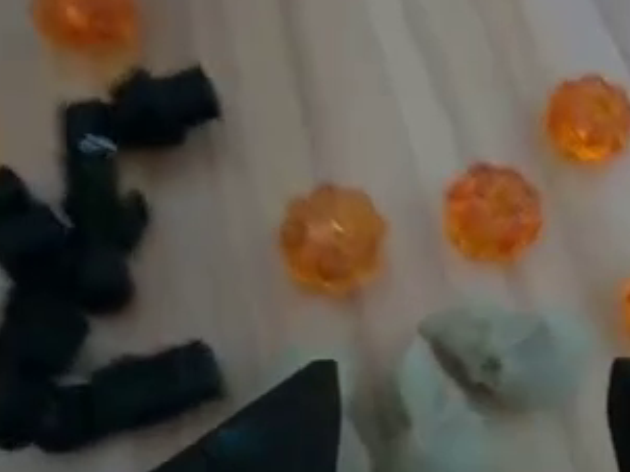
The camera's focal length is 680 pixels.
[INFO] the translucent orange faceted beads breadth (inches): 0.9
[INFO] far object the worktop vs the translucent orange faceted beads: worktop
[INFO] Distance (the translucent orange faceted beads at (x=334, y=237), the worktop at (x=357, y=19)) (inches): 2.8
